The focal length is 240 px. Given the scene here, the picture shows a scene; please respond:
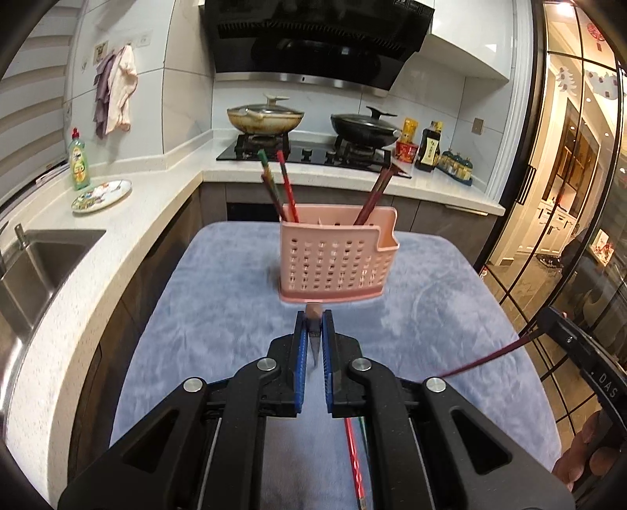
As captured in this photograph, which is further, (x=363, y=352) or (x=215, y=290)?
(x=215, y=290)

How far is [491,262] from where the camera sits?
2.054 m

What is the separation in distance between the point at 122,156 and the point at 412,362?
1013 mm

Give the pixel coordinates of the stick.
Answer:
[482, 360]

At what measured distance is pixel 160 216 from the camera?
0.444m

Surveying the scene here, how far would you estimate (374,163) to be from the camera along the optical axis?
95.7cm

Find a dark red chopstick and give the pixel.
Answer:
(314, 345)

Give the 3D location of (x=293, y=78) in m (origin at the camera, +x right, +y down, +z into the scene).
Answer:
(-0.103, -0.871, 0.957)

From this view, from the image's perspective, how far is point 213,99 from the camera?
1005mm

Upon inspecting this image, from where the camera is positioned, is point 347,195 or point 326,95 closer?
point 347,195

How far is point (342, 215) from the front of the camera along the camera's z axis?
0.378 metres

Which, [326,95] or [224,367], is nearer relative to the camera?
[224,367]

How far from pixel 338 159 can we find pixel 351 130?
13.6 cm

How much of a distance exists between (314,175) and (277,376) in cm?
74.2

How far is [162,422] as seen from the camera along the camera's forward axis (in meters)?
0.042

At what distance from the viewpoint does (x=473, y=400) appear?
25.1 centimetres

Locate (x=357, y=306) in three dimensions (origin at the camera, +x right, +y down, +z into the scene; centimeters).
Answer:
(7.4, 8.7, 39.8)

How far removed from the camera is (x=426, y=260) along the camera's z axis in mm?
533

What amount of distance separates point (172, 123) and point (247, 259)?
62.2cm
